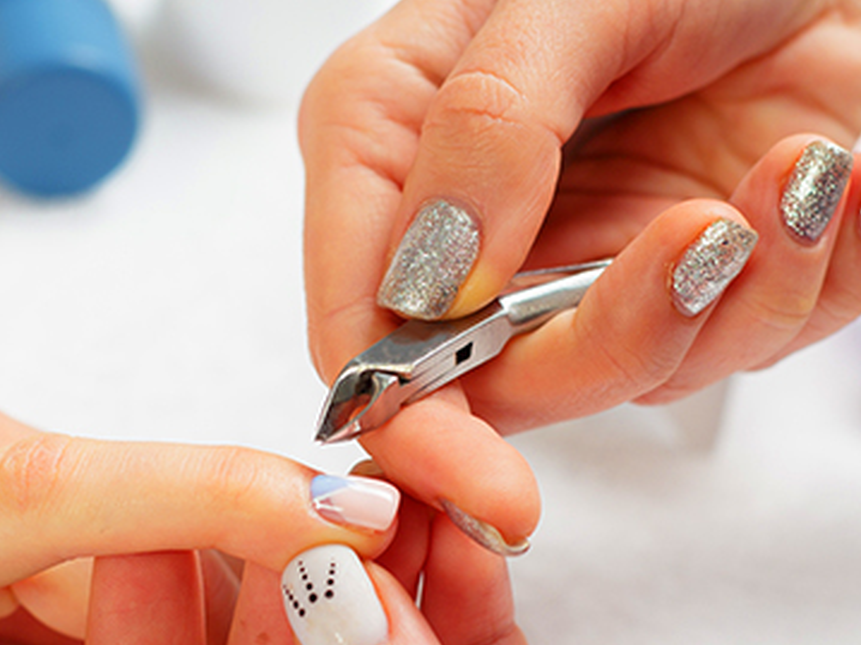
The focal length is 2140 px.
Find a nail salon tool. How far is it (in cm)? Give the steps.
Location: (444, 351)
Opposite edges: (315, 432), (605, 260)
Size in pixels = √((605 - 315)² + (432 - 260)²) = 337 px
Real size ≈ 4.1 cm
Depth = focal length × real size / size in pixels = 2140 × 4.1 / 337 = 26.0 cm
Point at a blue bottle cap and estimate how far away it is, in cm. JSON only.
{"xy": [49, 85], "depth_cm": 35.9}
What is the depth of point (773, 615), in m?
0.32
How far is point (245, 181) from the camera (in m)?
0.39
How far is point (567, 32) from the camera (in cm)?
27.9
